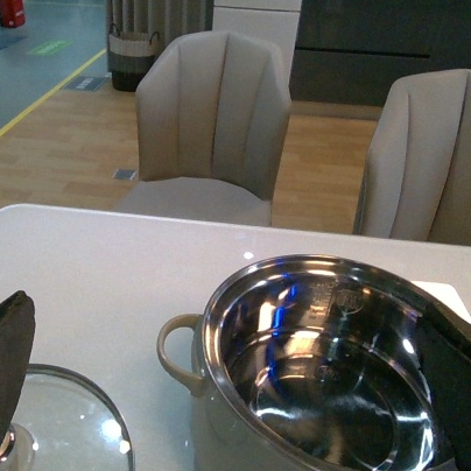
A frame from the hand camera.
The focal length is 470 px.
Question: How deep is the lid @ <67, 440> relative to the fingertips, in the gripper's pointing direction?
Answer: Something like 20.3 cm.

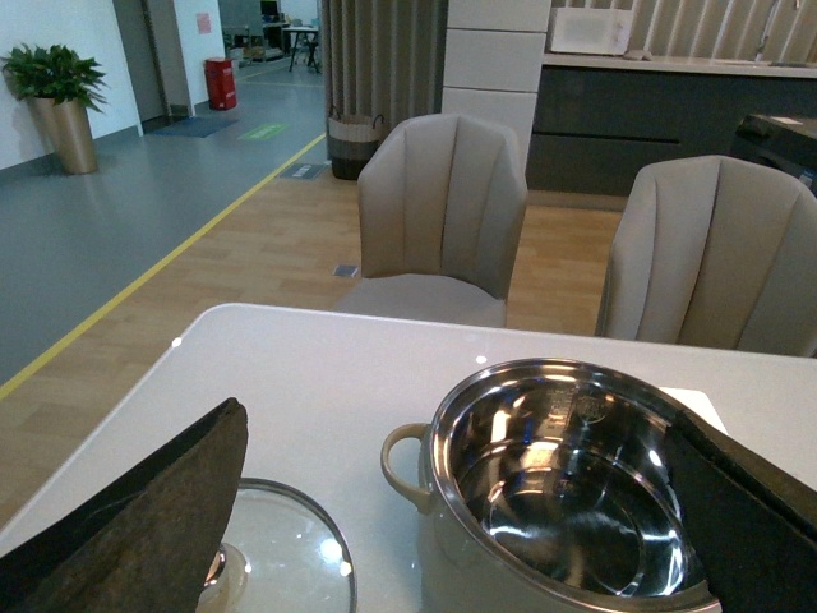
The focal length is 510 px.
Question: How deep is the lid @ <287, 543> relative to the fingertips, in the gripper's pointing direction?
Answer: Something like 22.0 cm.

